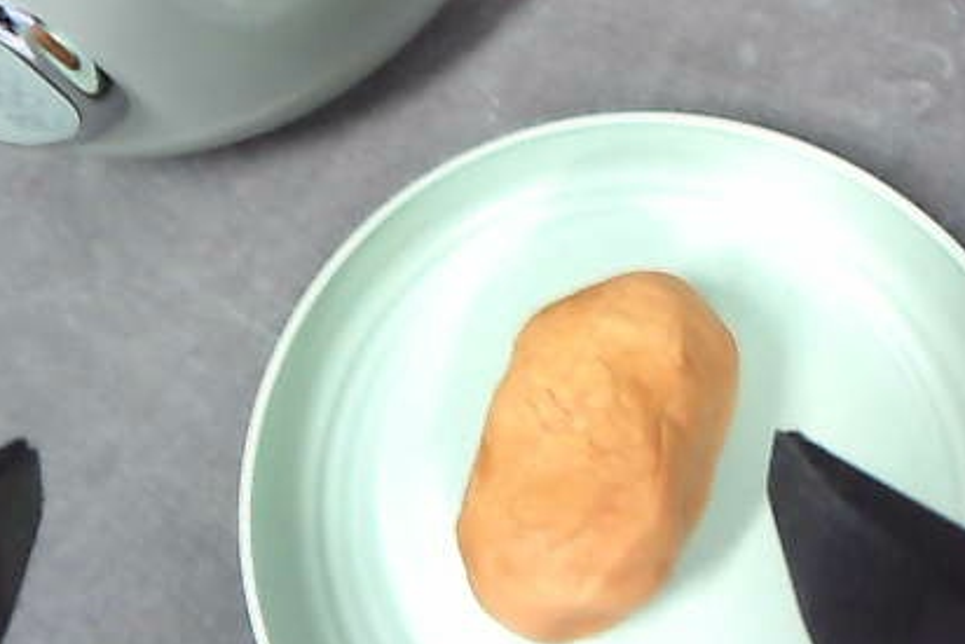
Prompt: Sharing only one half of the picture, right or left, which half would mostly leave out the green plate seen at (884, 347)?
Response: Left

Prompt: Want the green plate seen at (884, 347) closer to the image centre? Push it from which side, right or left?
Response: Right

